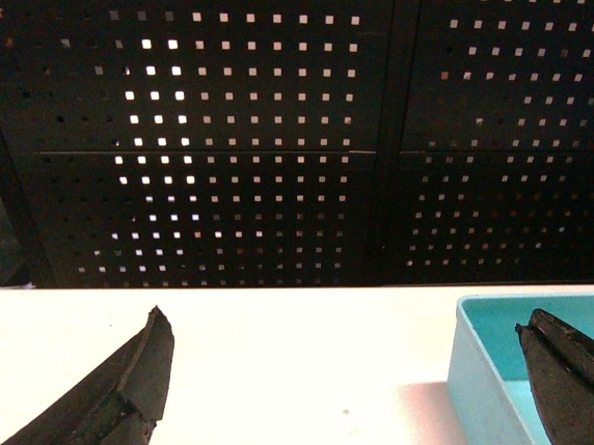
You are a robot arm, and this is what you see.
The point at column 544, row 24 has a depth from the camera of 24.8 inches.
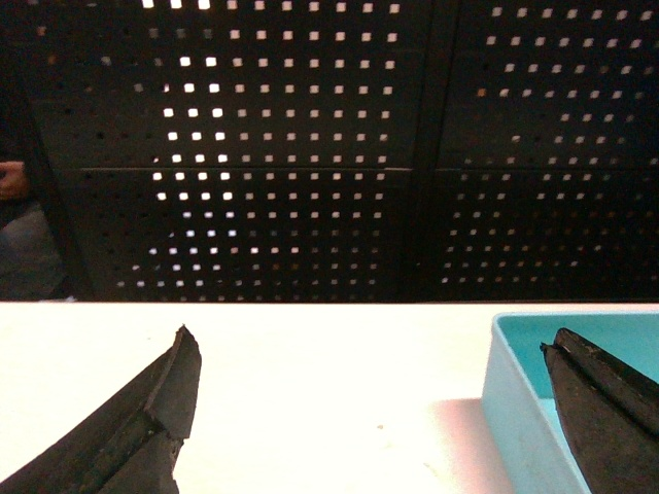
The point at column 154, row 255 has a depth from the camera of 30.1 inches.
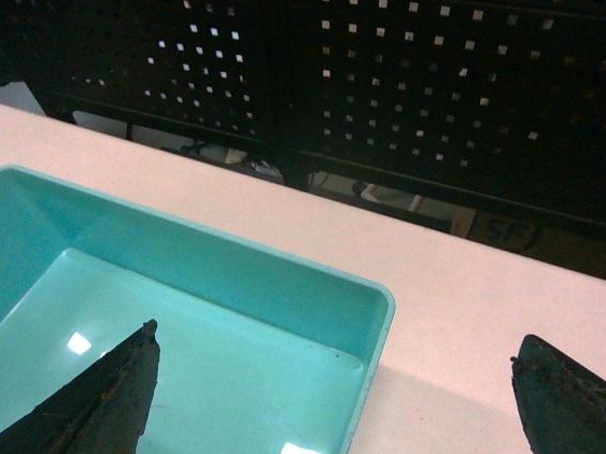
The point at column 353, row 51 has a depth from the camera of 23.3 inches.
